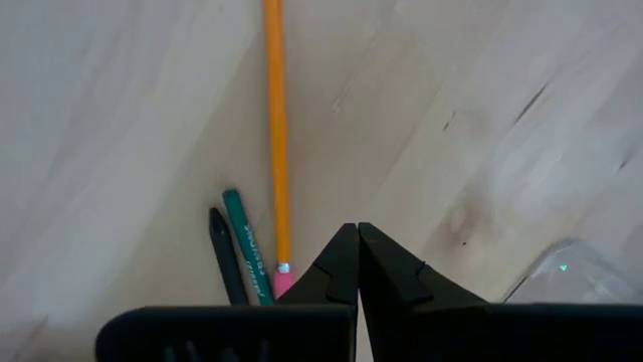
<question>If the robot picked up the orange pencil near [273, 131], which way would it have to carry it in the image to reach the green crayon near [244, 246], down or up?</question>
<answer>down</answer>
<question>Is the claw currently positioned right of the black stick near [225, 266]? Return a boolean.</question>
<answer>true</answer>
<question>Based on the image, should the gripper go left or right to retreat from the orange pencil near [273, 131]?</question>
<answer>right</answer>
